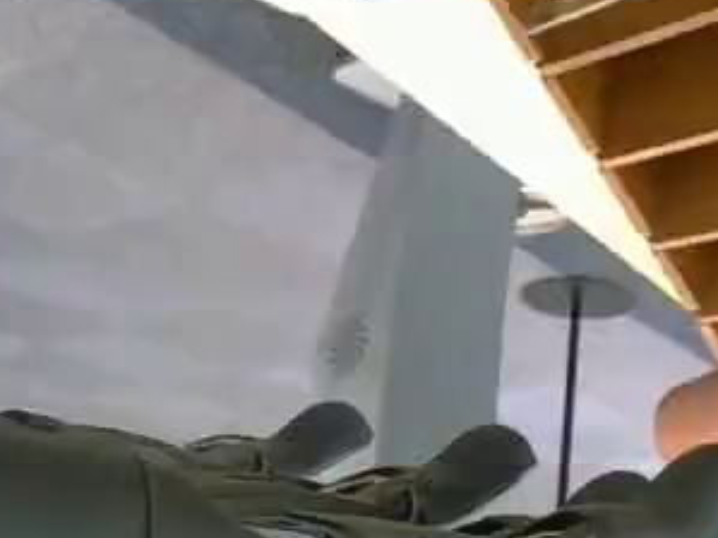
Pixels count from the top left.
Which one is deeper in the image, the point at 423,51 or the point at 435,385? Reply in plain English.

Of the point at 435,385 and the point at 423,51, the camera is farther from the point at 435,385.

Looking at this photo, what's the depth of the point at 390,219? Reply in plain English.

The camera is separated from the point at 390,219 by 148 centimeters.

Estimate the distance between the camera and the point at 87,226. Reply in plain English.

The point at 87,226 is at a depth of 254 centimeters.

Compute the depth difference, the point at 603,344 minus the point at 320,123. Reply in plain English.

The depth gap between the point at 320,123 and the farther point at 603,344 is 90 centimeters.

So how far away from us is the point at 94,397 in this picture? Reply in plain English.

The camera is separated from the point at 94,397 by 408 centimeters.

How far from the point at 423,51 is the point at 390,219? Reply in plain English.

The segment joining the point at 390,219 and the point at 423,51 has a length of 113 centimeters.

